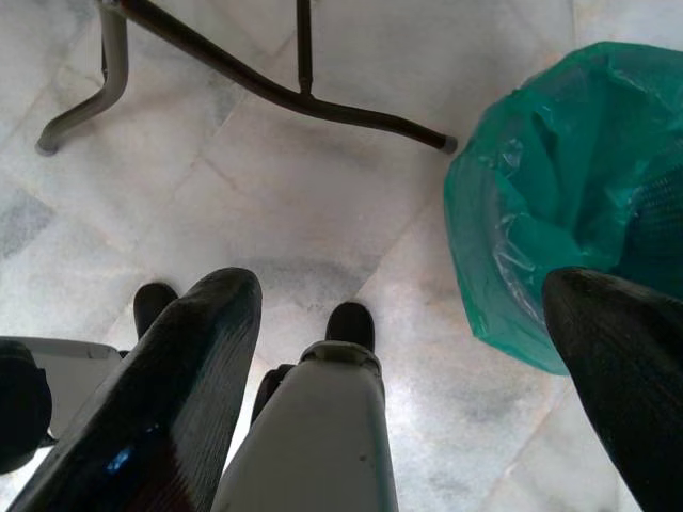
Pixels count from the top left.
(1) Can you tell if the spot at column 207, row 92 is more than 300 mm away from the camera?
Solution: Yes.
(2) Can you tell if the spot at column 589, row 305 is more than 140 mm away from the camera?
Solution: No.
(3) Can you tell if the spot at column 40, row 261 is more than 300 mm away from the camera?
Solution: Yes.
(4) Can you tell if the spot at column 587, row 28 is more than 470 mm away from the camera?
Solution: Yes.
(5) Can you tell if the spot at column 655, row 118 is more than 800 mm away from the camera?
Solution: No.
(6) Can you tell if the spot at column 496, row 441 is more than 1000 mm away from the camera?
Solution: No.
